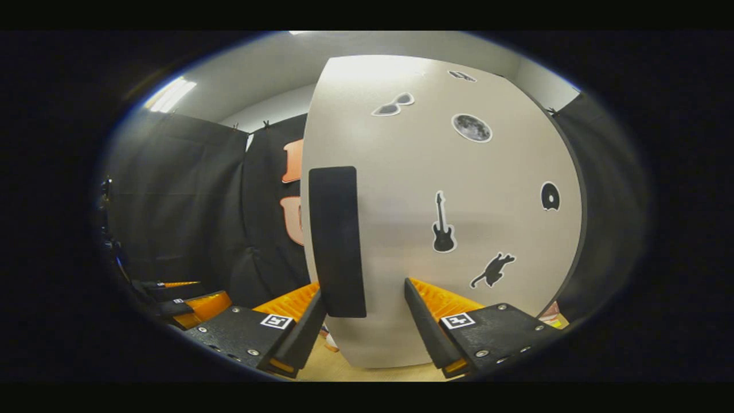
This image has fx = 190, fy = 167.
Distance of the surface at (386,117) from the lens?
(A) 12.7 in (B) 8.5 in (C) 5.7 in (D) 3.8 in
Answer: (C) 5.7 in
Distance of the surface at (394,183) from the lens?
(A) 8.6 in (B) 5.7 in
Answer: (B) 5.7 in
Distance of the surface at (272,205) from the lens?
(A) 5.3 in (B) 9.5 in (C) 17.1 in (D) 30.6 in
Answer: (D) 30.6 in
Distance of the surface at (370,108) from the lens?
(A) 1.5 in (B) 5.7 in (C) 3.0 in
Answer: (B) 5.7 in
Distance of the surface at (354,109) from the lens?
(A) 5.7 in (B) 10.1 in
Answer: (A) 5.7 in
Distance of the surface at (339,250) from the lens?
(A) 18.6 in (B) 4.5 in (C) 9.1 in
Answer: (B) 4.5 in
Give me the direct distance from the surface at (272,205) to the surface at (386,117).
(A) 31.2 in (B) 3.9 in (C) 7.8 in (D) 15.6 in
Answer: (A) 31.2 in
